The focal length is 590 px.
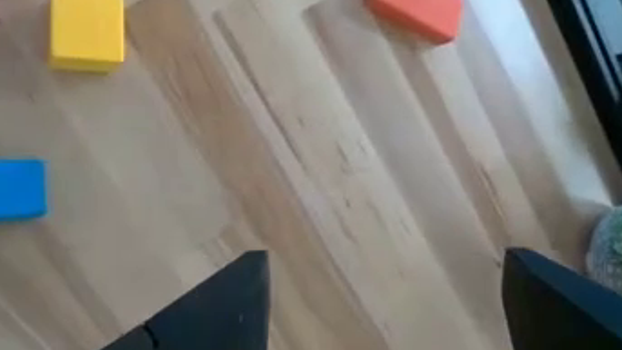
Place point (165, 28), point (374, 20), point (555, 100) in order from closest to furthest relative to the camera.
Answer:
1. point (165, 28)
2. point (374, 20)
3. point (555, 100)

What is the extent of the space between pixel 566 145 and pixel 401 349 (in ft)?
0.650

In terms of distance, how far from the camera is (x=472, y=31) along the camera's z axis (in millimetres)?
390

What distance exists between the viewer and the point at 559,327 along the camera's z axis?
0.268ft

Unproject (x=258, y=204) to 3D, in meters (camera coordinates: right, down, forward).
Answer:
(-0.028, 0.016, 0.322)

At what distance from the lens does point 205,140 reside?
30.9 centimetres

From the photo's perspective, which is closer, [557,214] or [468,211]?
[468,211]

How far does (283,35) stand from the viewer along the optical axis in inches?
12.95

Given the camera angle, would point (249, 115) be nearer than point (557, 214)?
Yes

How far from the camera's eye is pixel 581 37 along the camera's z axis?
424mm

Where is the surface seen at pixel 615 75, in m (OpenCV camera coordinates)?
(0.231, -0.076, 0.433)

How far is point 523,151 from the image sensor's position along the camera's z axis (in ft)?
1.345

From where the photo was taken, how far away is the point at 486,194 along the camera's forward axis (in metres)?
0.395

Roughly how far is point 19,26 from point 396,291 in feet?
0.818

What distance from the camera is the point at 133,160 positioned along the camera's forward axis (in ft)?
0.961

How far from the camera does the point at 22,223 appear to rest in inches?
10.68

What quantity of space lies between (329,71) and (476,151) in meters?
0.120

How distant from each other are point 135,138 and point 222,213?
0.058 metres

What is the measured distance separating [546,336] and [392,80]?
0.288 m

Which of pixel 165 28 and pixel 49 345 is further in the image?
pixel 165 28

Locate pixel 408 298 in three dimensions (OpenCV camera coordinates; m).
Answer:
(0.062, 0.077, 0.367)

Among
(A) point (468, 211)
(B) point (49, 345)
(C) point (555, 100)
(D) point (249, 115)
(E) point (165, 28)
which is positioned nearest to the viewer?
(B) point (49, 345)

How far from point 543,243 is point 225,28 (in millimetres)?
270
